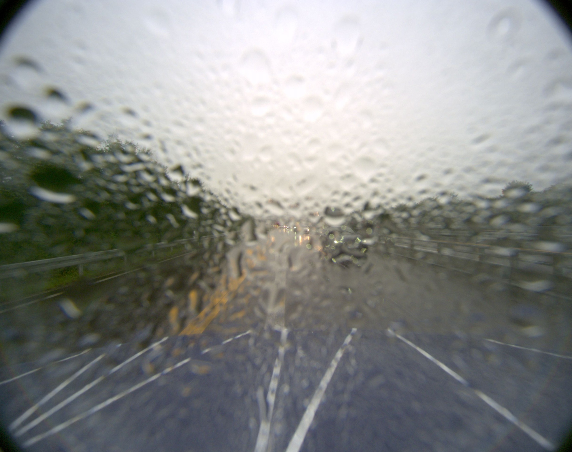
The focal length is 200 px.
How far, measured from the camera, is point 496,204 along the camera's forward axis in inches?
1437

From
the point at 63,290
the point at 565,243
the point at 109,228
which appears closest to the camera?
the point at 63,290

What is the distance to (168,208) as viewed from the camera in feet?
64.6

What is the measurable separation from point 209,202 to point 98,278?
2551 centimetres

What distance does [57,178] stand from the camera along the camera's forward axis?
30.7ft

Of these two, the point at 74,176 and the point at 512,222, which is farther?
the point at 512,222

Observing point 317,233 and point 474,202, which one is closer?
point 317,233

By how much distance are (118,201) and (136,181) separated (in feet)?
5.94

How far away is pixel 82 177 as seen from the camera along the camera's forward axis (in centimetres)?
1048

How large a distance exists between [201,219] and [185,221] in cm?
473

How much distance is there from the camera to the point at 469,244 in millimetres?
13659

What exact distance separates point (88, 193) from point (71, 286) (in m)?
7.01

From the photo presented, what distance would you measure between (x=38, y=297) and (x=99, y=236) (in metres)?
6.76

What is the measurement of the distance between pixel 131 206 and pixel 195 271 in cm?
971

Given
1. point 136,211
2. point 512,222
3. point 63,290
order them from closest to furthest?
point 63,290 → point 136,211 → point 512,222

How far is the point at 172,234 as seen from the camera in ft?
61.0

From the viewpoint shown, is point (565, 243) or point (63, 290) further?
point (565, 243)

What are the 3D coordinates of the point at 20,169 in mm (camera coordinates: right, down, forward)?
(-10691, -2358, 8051)

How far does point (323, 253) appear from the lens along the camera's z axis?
449 inches

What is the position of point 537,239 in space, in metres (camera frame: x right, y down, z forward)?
(12.55, 0.56, 10.05)

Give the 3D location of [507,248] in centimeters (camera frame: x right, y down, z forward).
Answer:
(1229, 113, 1118)

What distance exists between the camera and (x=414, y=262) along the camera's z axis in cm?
807

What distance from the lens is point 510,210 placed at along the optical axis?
33.9 m
